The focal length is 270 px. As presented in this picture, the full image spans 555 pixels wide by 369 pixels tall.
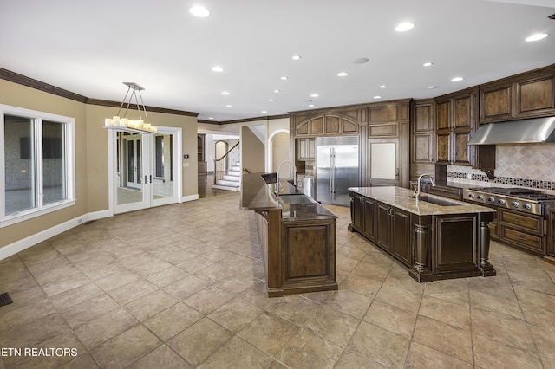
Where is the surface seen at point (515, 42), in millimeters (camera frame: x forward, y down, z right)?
(3059, -1591, 2655)

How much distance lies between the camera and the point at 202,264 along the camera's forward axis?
12.0ft

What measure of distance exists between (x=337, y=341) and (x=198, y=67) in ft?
12.3

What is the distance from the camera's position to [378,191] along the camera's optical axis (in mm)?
4477

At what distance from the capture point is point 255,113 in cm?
853

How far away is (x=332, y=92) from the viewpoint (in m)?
5.50

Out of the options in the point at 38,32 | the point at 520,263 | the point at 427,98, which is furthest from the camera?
the point at 427,98

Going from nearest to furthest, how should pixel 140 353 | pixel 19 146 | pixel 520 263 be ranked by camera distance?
pixel 140 353, pixel 520 263, pixel 19 146

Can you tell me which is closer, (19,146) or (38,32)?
(38,32)

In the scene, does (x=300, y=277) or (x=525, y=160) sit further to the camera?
(x=525, y=160)

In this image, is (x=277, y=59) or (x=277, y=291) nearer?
(x=277, y=291)

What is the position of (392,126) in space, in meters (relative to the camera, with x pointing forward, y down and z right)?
(6.36, -1.34, 2.67)

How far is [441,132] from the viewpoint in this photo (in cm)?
570

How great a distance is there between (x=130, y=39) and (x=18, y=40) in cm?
119

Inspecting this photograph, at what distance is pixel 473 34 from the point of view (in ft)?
9.42

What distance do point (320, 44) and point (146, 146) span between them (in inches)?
224

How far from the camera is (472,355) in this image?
196 cm

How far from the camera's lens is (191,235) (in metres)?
5.01

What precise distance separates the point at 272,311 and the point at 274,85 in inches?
151

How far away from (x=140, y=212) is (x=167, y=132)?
2.31 meters

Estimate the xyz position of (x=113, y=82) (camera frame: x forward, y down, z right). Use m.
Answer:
(4.68, -1.74, -2.81)

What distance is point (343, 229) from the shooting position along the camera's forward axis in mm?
5277

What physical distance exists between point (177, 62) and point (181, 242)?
2787 mm
